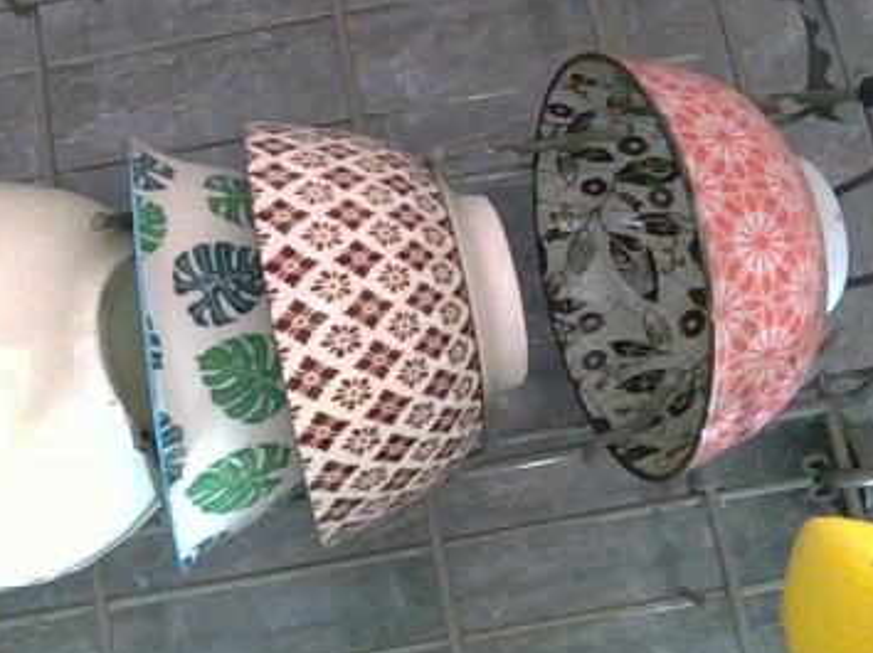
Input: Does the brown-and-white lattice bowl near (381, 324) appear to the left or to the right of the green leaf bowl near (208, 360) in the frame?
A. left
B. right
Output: B
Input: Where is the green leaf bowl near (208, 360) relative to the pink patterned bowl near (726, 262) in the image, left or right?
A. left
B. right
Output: A
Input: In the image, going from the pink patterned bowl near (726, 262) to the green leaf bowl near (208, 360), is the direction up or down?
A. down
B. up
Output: A
